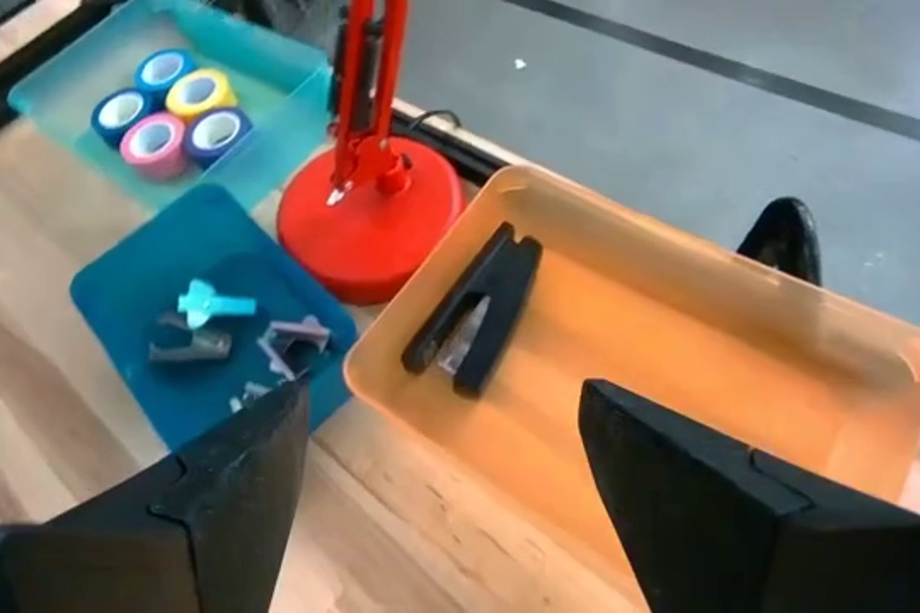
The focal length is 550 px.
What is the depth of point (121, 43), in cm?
56.0
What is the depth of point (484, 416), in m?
0.350
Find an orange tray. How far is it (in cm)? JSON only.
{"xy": [660, 315], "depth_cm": 36.3}
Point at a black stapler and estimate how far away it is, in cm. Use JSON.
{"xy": [483, 303], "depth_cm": 36.1}
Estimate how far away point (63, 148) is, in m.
0.553
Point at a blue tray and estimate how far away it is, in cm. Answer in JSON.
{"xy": [203, 240], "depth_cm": 42.8}
